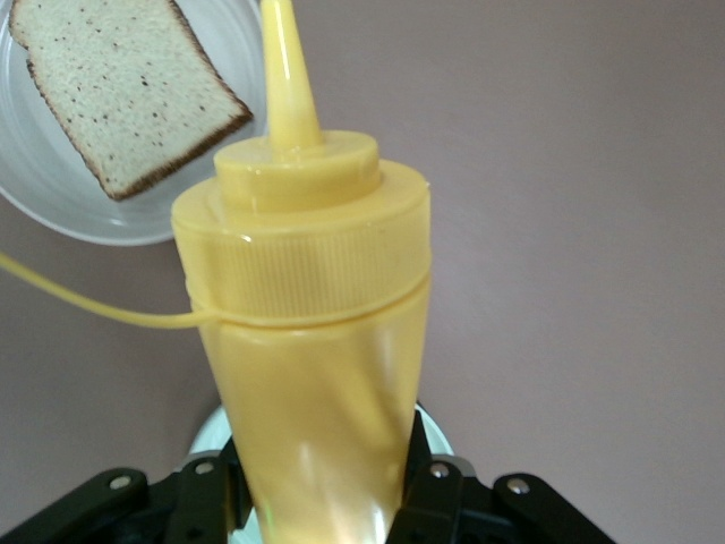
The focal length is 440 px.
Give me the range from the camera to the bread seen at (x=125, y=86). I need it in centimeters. 27.2
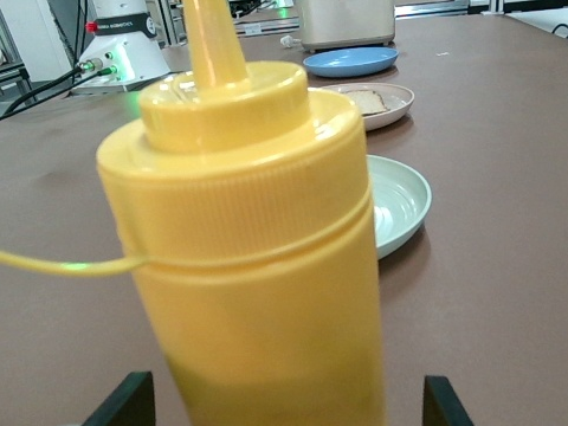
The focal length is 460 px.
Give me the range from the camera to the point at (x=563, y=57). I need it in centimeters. 82.3
